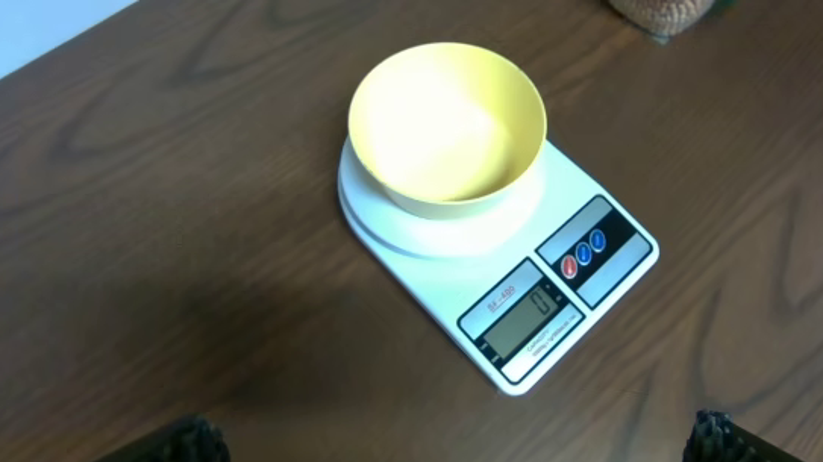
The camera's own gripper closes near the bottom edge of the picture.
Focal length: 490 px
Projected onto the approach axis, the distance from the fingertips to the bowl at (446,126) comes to 27 centimetres.
